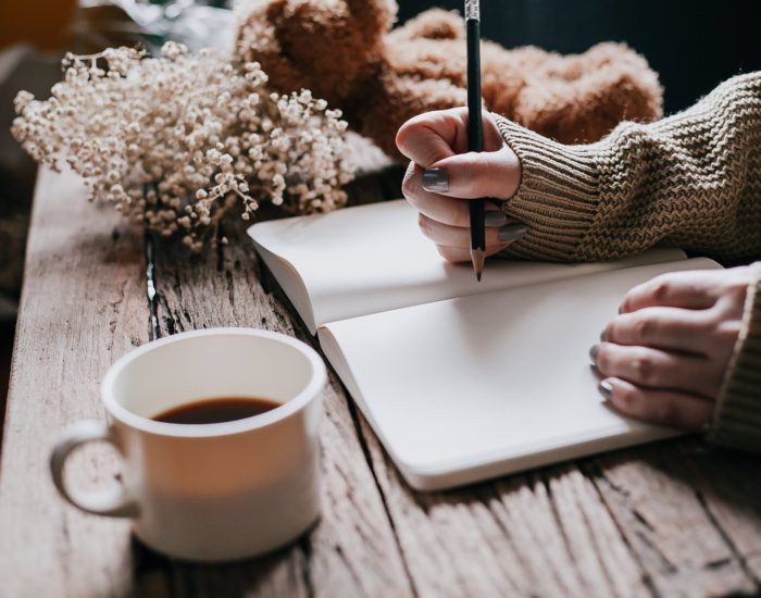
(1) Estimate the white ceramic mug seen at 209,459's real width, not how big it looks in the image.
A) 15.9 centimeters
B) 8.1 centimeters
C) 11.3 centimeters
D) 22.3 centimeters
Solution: C) 11.3 centimeters
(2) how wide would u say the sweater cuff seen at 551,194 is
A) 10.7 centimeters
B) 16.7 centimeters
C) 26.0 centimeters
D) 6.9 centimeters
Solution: D) 6.9 centimeters
